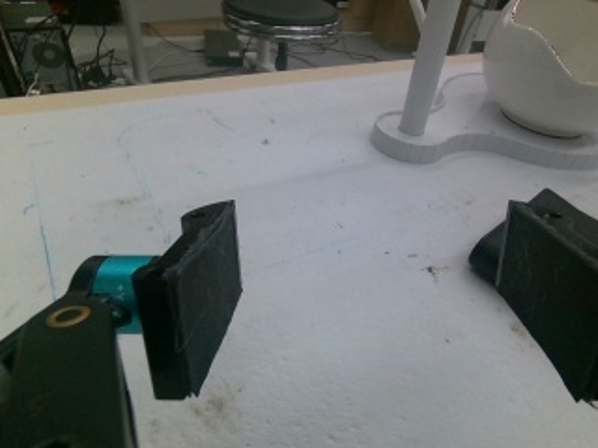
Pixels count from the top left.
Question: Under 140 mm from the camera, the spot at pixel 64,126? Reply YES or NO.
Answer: NO

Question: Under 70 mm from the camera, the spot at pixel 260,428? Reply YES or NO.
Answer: NO

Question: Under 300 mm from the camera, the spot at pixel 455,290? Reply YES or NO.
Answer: YES

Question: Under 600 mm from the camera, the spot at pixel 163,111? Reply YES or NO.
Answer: YES

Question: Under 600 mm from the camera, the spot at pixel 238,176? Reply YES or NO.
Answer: YES

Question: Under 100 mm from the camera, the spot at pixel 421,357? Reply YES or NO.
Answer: NO

